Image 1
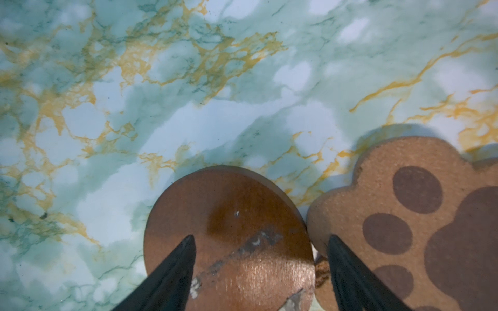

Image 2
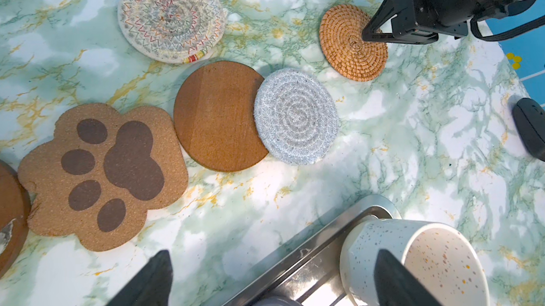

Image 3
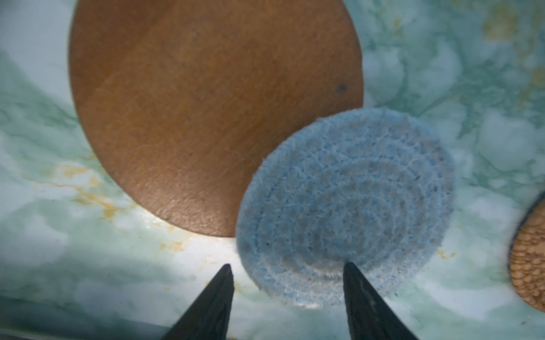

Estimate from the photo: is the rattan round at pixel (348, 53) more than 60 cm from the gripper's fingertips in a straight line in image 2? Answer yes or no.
No
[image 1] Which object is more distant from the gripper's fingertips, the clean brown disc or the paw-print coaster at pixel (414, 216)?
paw-print coaster
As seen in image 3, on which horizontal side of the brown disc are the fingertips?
right
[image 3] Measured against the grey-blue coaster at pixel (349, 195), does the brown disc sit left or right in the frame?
left
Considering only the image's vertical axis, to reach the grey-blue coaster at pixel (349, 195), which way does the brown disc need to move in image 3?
down
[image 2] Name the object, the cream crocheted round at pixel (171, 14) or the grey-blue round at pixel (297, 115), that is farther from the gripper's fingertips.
cream crocheted round
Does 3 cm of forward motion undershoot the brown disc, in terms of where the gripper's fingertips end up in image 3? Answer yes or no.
No
